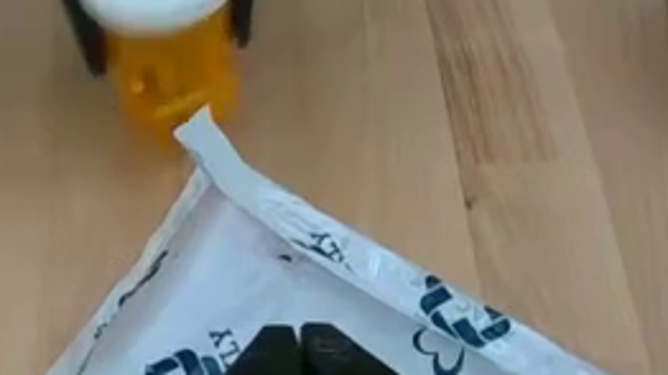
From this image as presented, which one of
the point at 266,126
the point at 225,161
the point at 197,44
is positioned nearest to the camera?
the point at 225,161

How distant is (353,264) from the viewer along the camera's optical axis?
22.6cm

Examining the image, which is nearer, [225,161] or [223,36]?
[225,161]

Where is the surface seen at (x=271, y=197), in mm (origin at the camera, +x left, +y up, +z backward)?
(18, -3, -232)

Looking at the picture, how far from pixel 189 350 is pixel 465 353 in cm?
7.1

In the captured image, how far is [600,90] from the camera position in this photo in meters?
0.325

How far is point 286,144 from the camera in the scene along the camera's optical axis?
0.298m

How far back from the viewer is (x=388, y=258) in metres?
0.228

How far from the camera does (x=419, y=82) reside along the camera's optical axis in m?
0.317

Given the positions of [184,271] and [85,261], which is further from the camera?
[85,261]

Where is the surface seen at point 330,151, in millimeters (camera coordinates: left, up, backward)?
(3, 12, -299)

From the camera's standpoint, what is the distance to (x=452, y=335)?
21.9 cm

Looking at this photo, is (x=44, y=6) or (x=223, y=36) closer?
(x=223, y=36)

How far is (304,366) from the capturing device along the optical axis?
0.092 meters

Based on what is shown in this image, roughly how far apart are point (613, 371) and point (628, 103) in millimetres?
103

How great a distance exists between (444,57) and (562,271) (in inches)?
3.57

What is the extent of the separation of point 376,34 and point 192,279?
0.141 meters

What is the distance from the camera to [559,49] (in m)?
0.332

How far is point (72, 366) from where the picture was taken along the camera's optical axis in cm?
22.5

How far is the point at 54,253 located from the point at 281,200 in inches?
3.51

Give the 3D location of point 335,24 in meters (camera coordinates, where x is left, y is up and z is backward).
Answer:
(0.001, 0.062, -0.324)

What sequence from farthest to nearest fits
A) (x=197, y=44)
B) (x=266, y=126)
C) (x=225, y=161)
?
1. (x=266, y=126)
2. (x=197, y=44)
3. (x=225, y=161)

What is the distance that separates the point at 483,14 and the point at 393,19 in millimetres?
35
